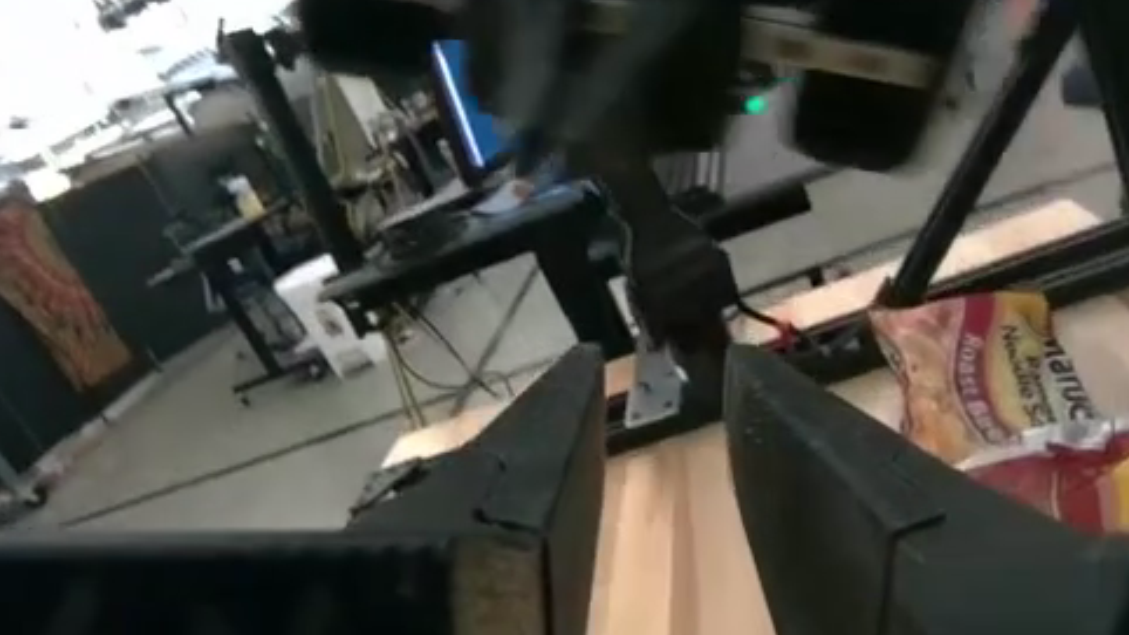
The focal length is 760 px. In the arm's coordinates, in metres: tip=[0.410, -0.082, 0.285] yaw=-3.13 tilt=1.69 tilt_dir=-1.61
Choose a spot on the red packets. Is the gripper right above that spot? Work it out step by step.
Red packets: at (1059, 437)
Going straight down, the gripper lands: below the image
Error right in the image ≈ 0.121 m
Error up in the image ≈ 0.171 m
Image right, in the arm's axes = (cos(yaw), sin(yaw)) = (cos(-3.13), sin(-3.13)) = (-1.000, -0.012)
Image up, in the arm's axes = (-sin(yaw), cos(yaw)) = (0.012, -1.000)
Move = error right × image right + error up × image up = 0.121 × (-1.000, -0.012) + 0.171 × (0.012, -1.000) = (-0.119, -0.172) m
Goal = tip + move = (0.410, -0.082) + (-0.119, -0.172) = (0.291, -0.254) m
Length of the move = √((-0.119)² + (-0.172)²) = 0.209 m
Lined up (within 0.02 m)? 0.209 ≥ 0.02, so no
